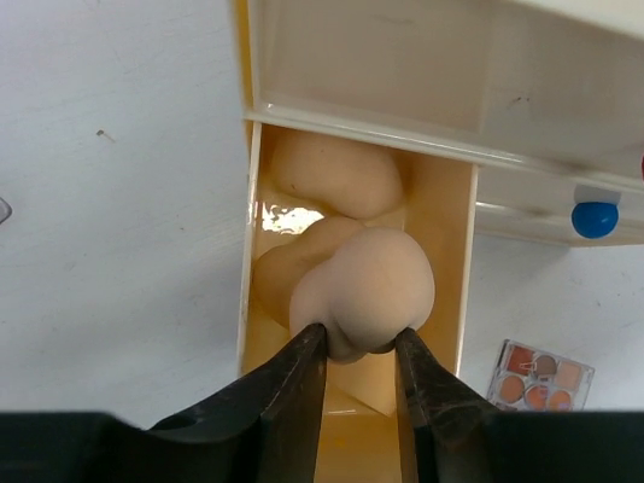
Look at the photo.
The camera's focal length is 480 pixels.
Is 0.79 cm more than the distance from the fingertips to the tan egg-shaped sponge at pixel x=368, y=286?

No.

